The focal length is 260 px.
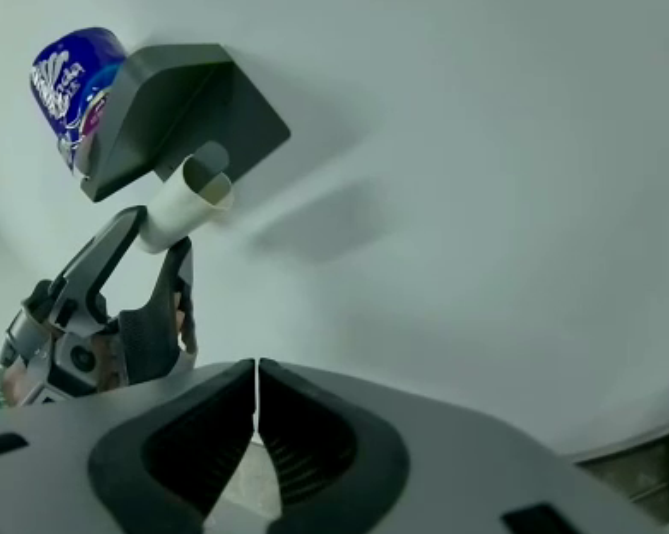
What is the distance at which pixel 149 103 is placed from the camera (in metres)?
0.117

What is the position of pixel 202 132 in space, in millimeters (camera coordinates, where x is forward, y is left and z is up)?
(197, 117, 125)

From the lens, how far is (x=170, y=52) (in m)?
0.100

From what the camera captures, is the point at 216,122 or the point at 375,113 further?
the point at 216,122

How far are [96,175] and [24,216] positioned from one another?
3.127ft

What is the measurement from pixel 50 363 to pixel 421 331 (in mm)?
346

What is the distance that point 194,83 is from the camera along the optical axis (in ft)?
0.485

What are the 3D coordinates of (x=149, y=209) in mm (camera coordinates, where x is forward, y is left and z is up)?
(155, 135, 41)

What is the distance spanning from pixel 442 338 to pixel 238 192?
28.1 centimetres

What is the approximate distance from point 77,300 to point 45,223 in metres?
0.720

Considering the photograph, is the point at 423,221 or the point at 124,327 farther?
the point at 423,221

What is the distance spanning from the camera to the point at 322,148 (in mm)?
193

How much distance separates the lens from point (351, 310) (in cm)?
31.4

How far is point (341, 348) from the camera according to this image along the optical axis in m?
0.374

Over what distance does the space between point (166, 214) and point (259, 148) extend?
99 millimetres

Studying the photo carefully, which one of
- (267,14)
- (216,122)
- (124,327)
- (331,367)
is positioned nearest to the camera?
(267,14)

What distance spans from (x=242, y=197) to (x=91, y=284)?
0.160m

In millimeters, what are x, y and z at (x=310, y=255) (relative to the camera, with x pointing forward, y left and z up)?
(272, 25, 11)

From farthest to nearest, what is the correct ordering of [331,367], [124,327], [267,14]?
1. [331,367]
2. [124,327]
3. [267,14]

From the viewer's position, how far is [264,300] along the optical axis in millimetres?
347

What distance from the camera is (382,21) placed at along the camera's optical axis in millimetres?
125

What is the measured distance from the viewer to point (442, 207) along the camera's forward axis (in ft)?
0.676
